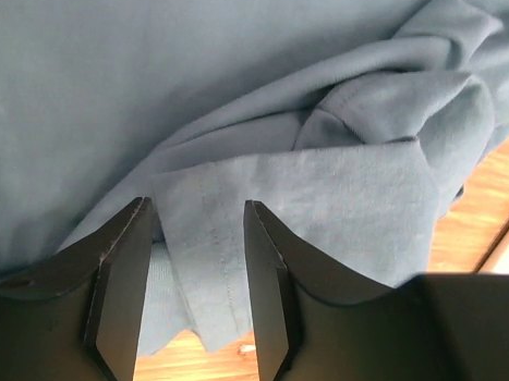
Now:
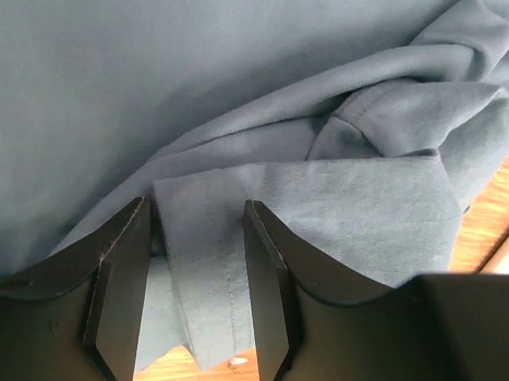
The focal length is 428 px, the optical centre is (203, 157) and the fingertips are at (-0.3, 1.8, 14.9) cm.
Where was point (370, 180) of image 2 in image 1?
[357, 166]
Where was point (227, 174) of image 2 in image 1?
[221, 166]
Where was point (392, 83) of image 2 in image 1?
[372, 75]
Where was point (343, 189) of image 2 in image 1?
[332, 176]
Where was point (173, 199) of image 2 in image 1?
[171, 192]
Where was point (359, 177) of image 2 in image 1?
[347, 164]
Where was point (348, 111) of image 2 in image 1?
[330, 103]
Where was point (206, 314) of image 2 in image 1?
[205, 294]
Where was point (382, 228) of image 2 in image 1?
[368, 211]
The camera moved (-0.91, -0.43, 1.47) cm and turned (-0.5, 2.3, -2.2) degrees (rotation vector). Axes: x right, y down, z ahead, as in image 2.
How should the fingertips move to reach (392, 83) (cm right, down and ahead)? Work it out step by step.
In image 1: (372, 75)
Lens distortion: small
Without the rotation = (372, 75) rotated by (0.5, -2.3, 2.2) degrees = (356, 79)
Parallax in x = 356 - 392 = -36 px
Pixels from centre = 356 - 203 = 153 px
Depth = (focal length * move right - pixels from centre * move ahead) / parallax = (428 * (-0.91) - 153 * 1.47) / (-36) = (-389.48 - 224.91) / (-36) = -614.39 / (-36) = 17.1 cm
Right of the camera = (x - centre x) * depth / focal length = (392 - 203) * 17.1 / 428 = 7.6 cm
Down from the camera = (y - centre y) * depth / focal length = (83 - 157) * 17.1 / 428 = -3.0 cm
Offset = (right, down, depth) - fingertips = (7.6, -3.0, 17.1) - (-0.3, 1.8, 14.9) = (7.9, -4.8, 2.2) cm
Between the fingers? no
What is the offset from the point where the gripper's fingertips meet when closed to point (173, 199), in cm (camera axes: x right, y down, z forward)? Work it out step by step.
In image 1: (171, 192)
Lens distortion: small
Without the rotation = (171, 192) rotated by (0.5, -2.3, 2.2) degrees = (152, 187)
Parallax in x = 152 - 173 = -21 px
Pixels from centre = 152 - 203 = -51 px
Depth = (focal length * move right - pixels from centre * move ahead) / parallax = (428 * (-0.91) - (-51) * 1.47) / (-21) = (-389.48 - (-74.97)) / (-21) = -314.51 / (-21) = 15.0 cm
Right of the camera = (x - centre x) * depth / focal length = (173 - 203) * 15.0 / 428 = -1.1 cm
Down from the camera = (y - centre y) * depth / focal length = (199 - 157) * 15.0 / 428 = 1.5 cm
Offset = (right, down, depth) - fingertips = (-1.1, 1.5, 15.0) - (-0.3, 1.8, 14.9) = (-0.8, -0.3, 0.1) cm
Between the fingers? yes
